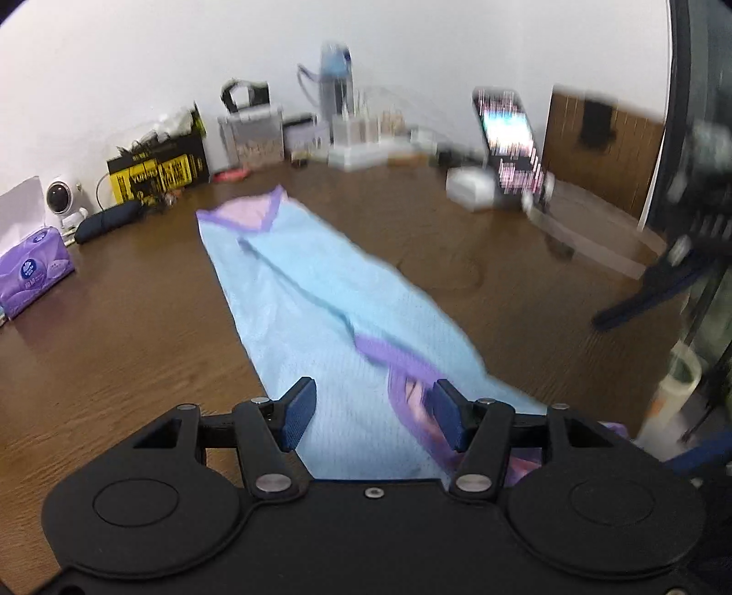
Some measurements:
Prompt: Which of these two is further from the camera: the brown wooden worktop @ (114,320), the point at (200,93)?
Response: the point at (200,93)

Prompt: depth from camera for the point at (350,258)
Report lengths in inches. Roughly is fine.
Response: 12 inches

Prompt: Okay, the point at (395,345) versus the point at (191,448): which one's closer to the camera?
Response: the point at (191,448)

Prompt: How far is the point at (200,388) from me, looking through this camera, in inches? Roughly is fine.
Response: 8 inches

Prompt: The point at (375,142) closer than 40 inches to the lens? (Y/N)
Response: Y

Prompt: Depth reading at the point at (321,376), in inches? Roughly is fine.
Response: 8 inches

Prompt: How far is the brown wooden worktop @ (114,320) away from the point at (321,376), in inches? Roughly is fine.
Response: 9 inches

